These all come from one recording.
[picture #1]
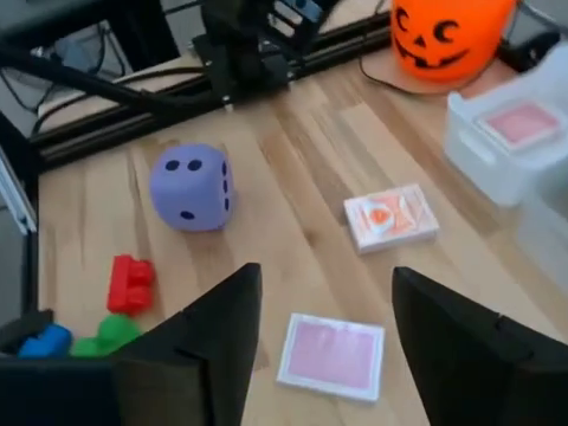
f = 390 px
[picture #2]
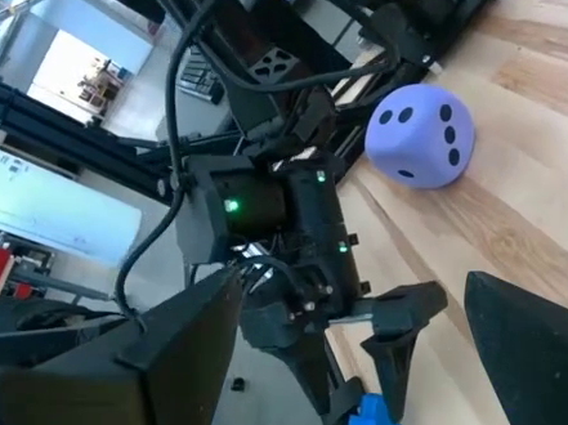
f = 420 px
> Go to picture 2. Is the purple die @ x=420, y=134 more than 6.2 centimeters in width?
yes
